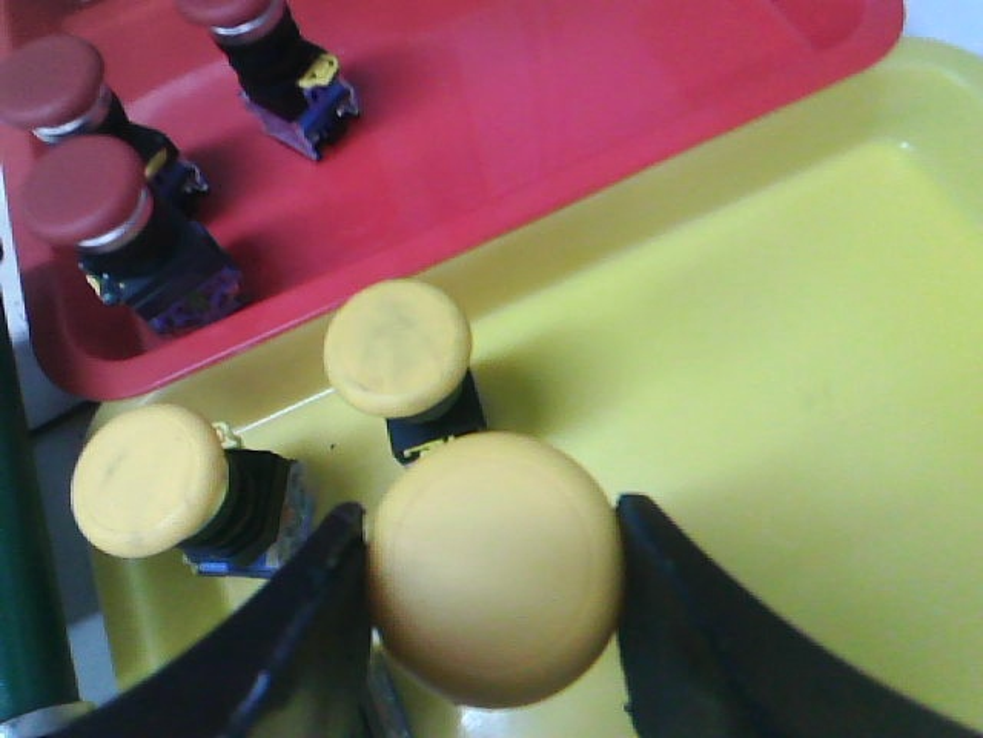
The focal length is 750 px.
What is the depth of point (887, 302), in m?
0.26
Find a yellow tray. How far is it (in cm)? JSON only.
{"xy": [742, 329], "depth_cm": 26.1}
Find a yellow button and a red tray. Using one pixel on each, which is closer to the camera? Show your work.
Yellow button: pixel (151, 472), depth ≈ 18.5 cm
Red tray: pixel (510, 108), depth ≈ 31.0 cm
Comparison: 18.5 < 31.0
Answer: yellow button
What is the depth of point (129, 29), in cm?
36.0
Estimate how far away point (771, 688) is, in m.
0.07
